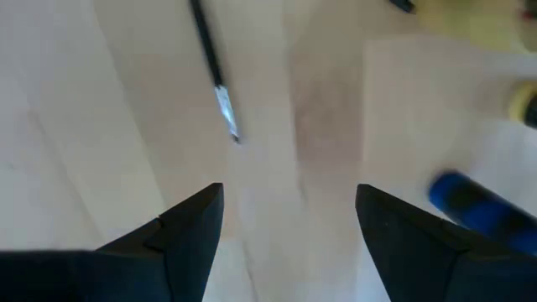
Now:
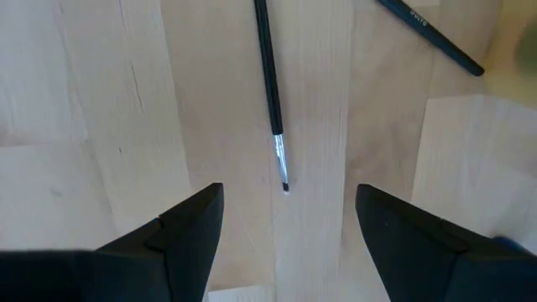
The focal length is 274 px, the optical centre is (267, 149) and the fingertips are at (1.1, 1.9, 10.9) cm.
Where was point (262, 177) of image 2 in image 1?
[210, 127]
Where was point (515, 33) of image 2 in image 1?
out of view
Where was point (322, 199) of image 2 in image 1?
[274, 148]
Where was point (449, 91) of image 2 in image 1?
[385, 32]
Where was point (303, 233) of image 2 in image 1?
[260, 182]
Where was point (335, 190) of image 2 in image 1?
[285, 138]
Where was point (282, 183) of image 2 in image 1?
[232, 135]
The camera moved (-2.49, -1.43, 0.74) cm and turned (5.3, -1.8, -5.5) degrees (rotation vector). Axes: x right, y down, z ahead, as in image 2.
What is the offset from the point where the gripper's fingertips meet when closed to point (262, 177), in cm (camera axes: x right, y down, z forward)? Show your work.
Same point in image 1: (210, 127)
Lens distortion: small
Without the rotation = (210, 127) rotated by (-5.3, 1.8, 5.5) degrees = (220, 148)
Shift in x = 220 − 262 = -42 px
Pixels from centre = 220 − 267 = -47 px
Depth = (focal length × move right − pixels from centre × move ahead) ÷ shift = (274 × (-2.49) − (-47) × 0.74) ÷ (-42) = (-682.26 − (-34.78)) ÷ (-42) = -647.48 ÷ (-42) = 15.4 cm
Right of the camera = (x − centre x) × depth ÷ focal length = (262 − 267) × 15.4 ÷ 274 = -0.3 cm
Down from the camera = (y − centre y) × depth ÷ focal length = (177 − 149) × 15.4 ÷ 274 = 1.6 cm
From the fingertips = (right, down, depth) − fingertips = (-0.3, 1.6, 15.4) − (1.1, 1.9, 10.9) = (-1.4, -0.3, 4.5) cm
Is that point where the fingertips would close? no
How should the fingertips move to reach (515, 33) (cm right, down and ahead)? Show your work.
Same point in image 1: out of view, so can't triangulate
Depth by eye ≈ 13.7 cm
Right of the camera ≈ 12.6 cm
Down from the camera ≈ -5.8 cm
From the fingertips = (right, down, depth) − fingertips = (12.6, -5.8, 13.7) − (1.1, 1.9, 10.9) = (11.5, -7.7, 2.8) cm
Is that point where the fingertips would close? no
